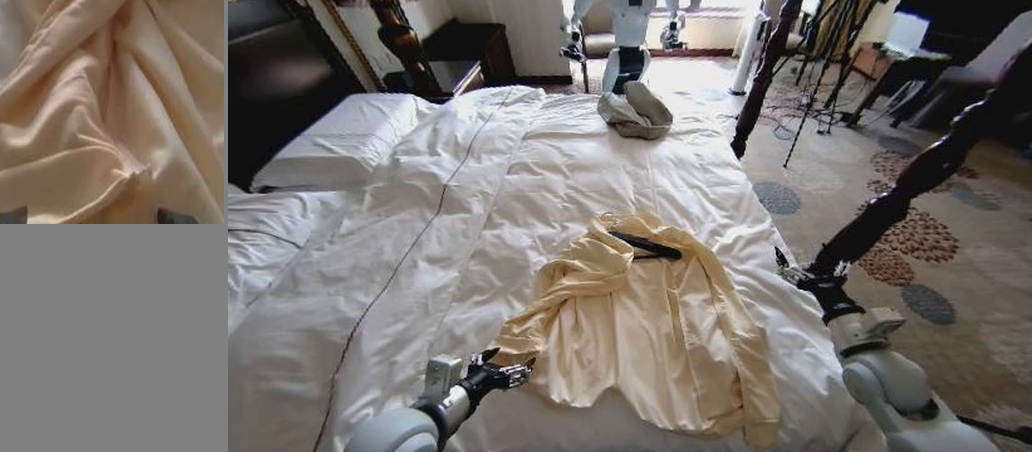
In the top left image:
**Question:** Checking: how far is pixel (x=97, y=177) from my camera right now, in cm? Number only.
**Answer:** 23.5

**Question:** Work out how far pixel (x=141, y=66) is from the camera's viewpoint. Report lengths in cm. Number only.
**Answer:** 30.5

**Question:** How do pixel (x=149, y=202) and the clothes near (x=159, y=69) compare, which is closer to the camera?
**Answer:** pixel (x=149, y=202)

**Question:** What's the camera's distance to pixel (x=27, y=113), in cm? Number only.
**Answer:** 28.0

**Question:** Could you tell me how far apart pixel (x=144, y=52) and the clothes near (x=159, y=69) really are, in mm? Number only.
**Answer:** 19

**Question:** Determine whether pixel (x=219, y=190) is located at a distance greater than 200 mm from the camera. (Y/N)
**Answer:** Y

